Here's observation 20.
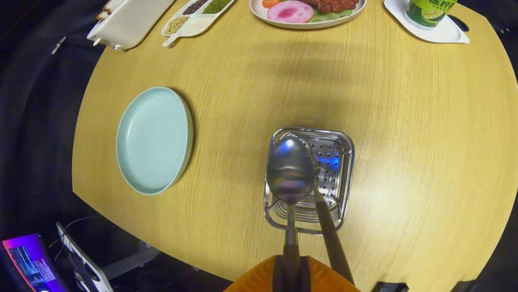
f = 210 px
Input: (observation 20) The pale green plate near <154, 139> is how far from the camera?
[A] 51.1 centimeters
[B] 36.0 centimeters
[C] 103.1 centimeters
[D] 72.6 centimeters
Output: B
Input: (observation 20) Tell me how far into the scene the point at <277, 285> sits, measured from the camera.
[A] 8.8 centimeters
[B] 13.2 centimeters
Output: A
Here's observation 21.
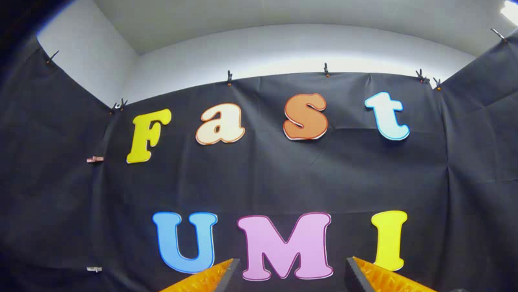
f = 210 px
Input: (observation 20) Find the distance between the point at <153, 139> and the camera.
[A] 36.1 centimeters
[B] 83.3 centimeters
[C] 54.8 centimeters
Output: A
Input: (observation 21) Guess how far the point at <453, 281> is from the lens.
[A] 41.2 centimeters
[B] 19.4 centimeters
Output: A
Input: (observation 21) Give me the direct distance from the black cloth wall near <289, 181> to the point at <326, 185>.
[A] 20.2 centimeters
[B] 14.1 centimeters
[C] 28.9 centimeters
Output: B
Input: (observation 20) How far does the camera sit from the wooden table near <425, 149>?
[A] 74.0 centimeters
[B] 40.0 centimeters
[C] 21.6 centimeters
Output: C
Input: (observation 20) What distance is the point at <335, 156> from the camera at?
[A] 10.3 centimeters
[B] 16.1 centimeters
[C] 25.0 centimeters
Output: C
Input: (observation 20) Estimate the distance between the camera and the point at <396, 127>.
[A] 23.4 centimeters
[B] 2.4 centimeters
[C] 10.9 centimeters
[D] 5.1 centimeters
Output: A
